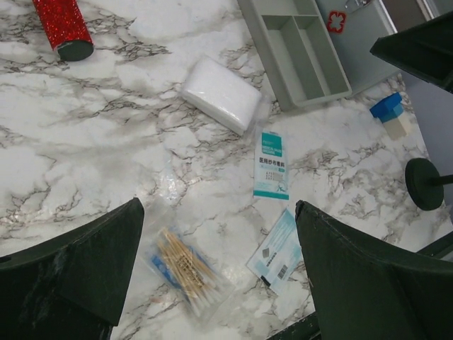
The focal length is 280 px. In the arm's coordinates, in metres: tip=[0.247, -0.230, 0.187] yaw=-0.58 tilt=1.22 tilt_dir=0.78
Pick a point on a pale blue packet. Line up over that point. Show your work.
Pale blue packet: pixel (278, 251)
Going straight down, the gripper lands at: (145, 231)
Gap right in the image ≈ 0.173 m
Gap up in the image ≈ -0.020 m
Image right, in the arm's axes = (cos(yaw), sin(yaw)) = (cos(-0.58), sin(-0.58)) = (0.836, -0.548)
Image up, in the arm's axes = (-sin(yaw), cos(yaw)) = (0.548, 0.836)
Move = gap right · image right + gap up · image up = 0.173 · (0.836, -0.548) + (-0.020) · (0.548, 0.836) = (0.134, -0.112) m
Goal = tip + move = (0.247, -0.230) + (0.134, -0.112) = (0.381, -0.342) m
Length of the move = √(0.134² + (-0.112)²) = 0.175 m
Lined up already (within 0.02 m)? 0.175 ≥ 0.02, so no
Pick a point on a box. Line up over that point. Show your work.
Box: pixel (296, 45)
Going straight down, the gripper lands at: (145, 231)
Gap right in the image ≈ 0.210 m
Gap up in the image ≈ 0.299 m
Image right, in the arm's axes = (cos(yaw), sin(yaw)) = (cos(-0.58), sin(-0.58)) = (0.836, -0.548)
Image up, in the arm's axes = (-sin(yaw), cos(yaw)) = (0.548, 0.836)
Move = gap right · image right + gap up · image up = 0.210 · (0.836, -0.548) + 0.299 · (0.548, 0.836) = (0.339, 0.135) m
Goal = tip + move = (0.247, -0.230) + (0.339, 0.135) = (0.586, -0.095) m
Length of the move = √(0.339² + 0.135²) = 0.365 m
Lined up already (within 0.02 m)? 0.365 ≥ 0.02, so no
